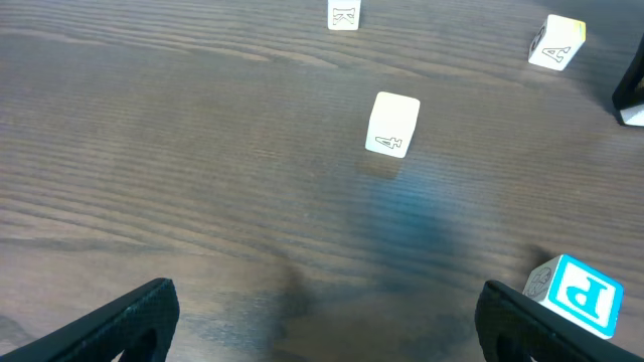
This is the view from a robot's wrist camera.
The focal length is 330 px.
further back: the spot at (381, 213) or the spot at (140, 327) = The spot at (381, 213).
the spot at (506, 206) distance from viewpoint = 21.5 centimeters.
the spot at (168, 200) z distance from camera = 21.5 centimeters.
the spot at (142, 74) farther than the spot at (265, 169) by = 5.1 centimeters.
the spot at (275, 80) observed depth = 27.6 centimeters.
